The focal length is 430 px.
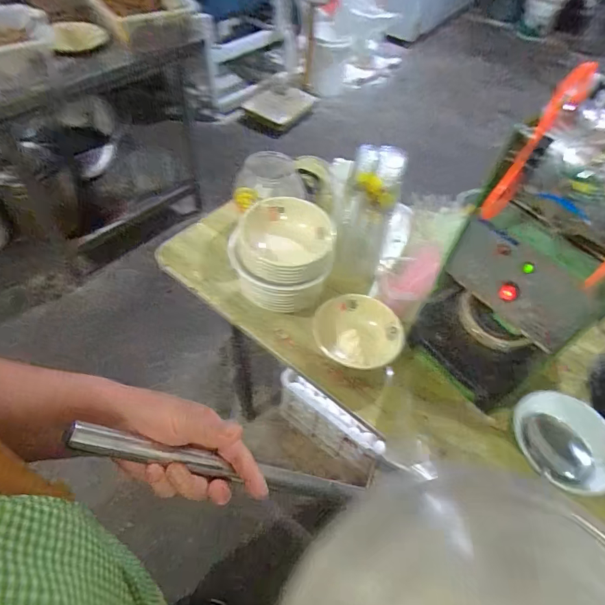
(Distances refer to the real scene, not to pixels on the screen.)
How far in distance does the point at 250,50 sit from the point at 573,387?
2430 mm

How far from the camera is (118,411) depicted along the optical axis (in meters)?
0.36

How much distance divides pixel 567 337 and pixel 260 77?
2.60 meters

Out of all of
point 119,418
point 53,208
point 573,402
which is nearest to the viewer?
point 119,418

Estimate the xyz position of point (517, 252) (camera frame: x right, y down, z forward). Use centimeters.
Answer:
(27.9, -6.5, 55.2)

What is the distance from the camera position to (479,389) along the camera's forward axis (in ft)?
2.25

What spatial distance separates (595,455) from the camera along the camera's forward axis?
0.66m

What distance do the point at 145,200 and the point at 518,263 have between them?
1696mm

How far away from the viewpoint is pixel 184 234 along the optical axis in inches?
37.61

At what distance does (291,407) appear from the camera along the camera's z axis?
1.36 m

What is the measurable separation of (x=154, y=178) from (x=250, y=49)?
3.741 feet

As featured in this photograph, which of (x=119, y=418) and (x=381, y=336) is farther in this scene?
(x=381, y=336)

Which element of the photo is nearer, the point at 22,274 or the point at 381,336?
the point at 381,336

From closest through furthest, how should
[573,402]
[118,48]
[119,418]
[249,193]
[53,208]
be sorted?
[119,418], [573,402], [249,193], [118,48], [53,208]

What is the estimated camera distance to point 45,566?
0.24 metres

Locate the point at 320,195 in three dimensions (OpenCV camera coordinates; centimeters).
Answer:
(4.7, -27.7, 110.1)

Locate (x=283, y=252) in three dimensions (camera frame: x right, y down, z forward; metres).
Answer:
(-0.034, -0.090, 0.762)

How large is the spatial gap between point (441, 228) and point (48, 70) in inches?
49.87

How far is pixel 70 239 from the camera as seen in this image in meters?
1.63

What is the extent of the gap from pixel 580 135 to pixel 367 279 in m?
0.53

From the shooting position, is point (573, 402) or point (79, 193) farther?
point (79, 193)

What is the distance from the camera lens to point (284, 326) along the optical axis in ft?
2.74

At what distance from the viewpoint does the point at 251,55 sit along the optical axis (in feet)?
8.14
